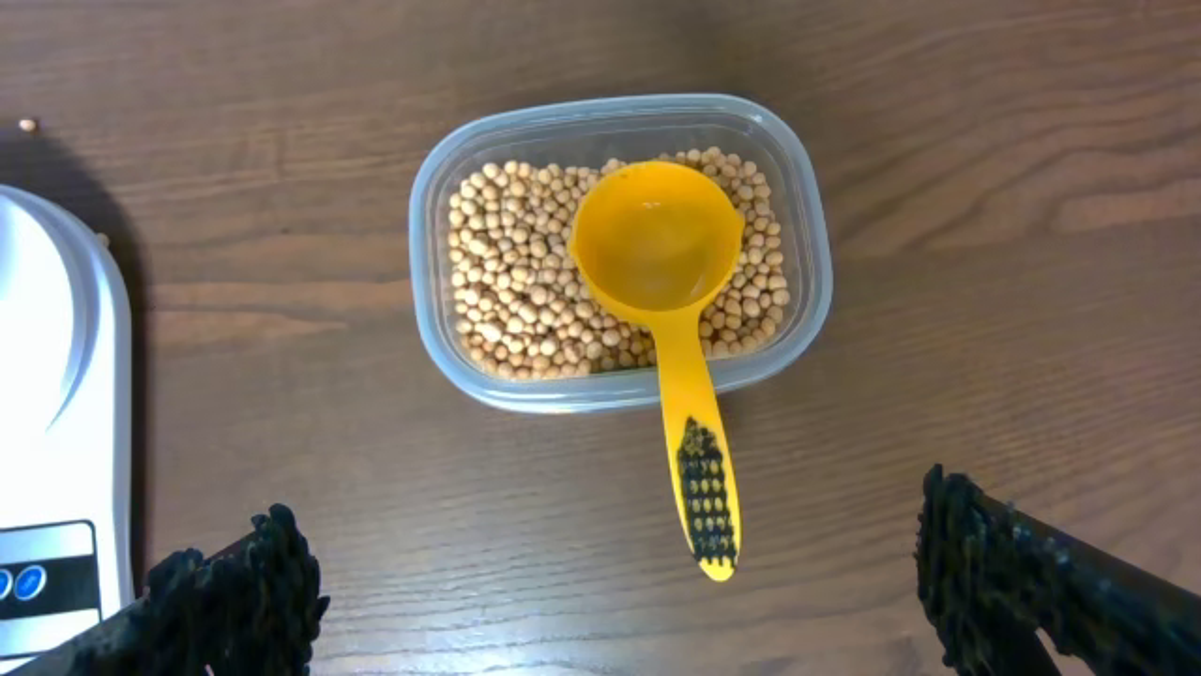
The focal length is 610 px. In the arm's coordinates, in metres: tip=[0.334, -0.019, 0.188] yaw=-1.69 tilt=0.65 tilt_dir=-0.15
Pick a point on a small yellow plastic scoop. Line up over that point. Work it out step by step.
Small yellow plastic scoop: at (657, 246)
Where the gripper would land: (584, 498)
Gap right in the image ≈ 0.028 m
Gap up in the image ≈ 0.103 m
Image right, in the arm's axes = (cos(yaw), sin(yaw)) = (cos(-1.69), sin(-1.69)) = (-0.119, -0.993)
Image up, in the arm's axes = (-sin(yaw), cos(yaw)) = (0.993, -0.119)
Move = gap right · image right + gap up · image up = 0.028 · (-0.119, -0.993) + 0.103 · (0.993, -0.119) = (0.099, -0.040) m
Target = tip + move = (0.334, -0.019) + (0.099, -0.040) = (0.433, -0.059) m
Distance to move = √(0.099² + (-0.040)²) = 0.107 m
Already lined up (within 0.02 m)? 0.107 ≥ 0.02, so no
